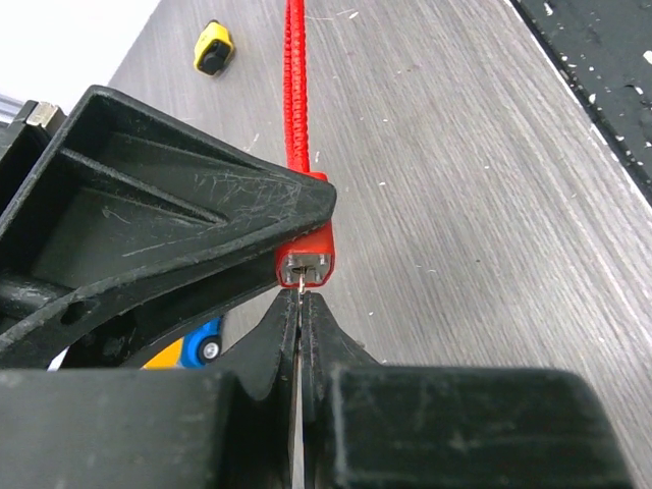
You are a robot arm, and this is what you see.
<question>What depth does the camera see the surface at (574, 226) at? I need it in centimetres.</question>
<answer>23.9</answer>
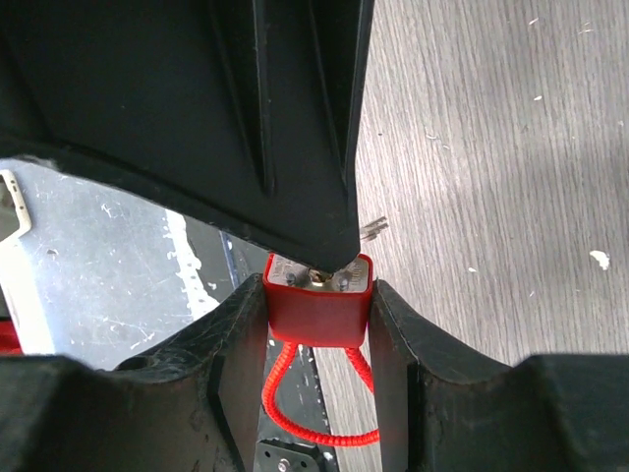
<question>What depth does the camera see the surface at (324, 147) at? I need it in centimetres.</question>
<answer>9.5</answer>
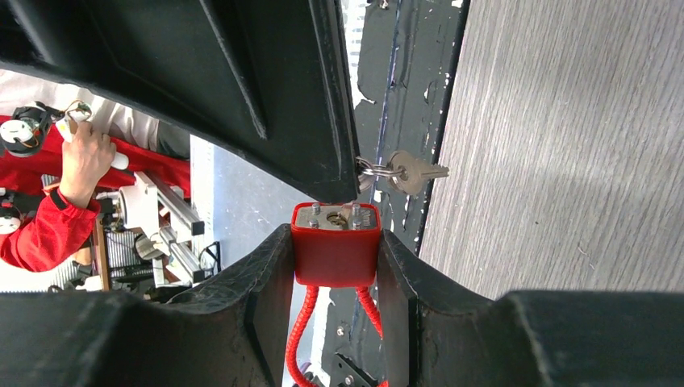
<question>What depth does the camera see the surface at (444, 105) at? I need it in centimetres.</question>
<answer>28.3</answer>
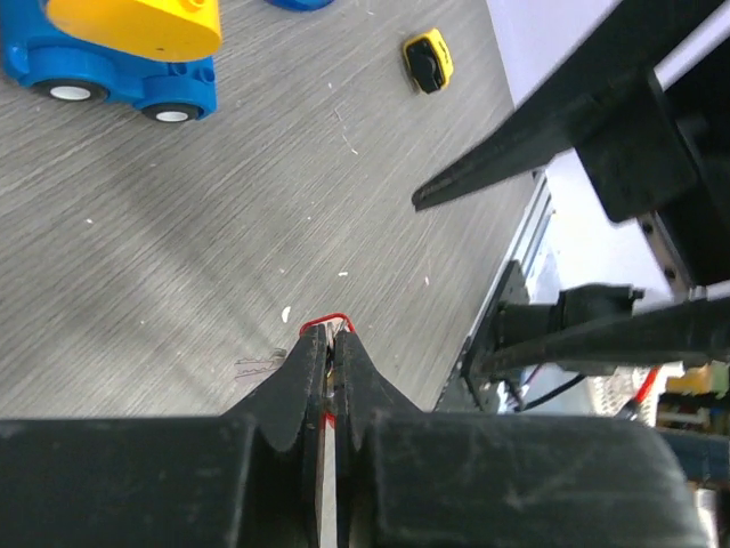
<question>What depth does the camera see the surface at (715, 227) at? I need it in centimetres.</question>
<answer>17.9</answer>
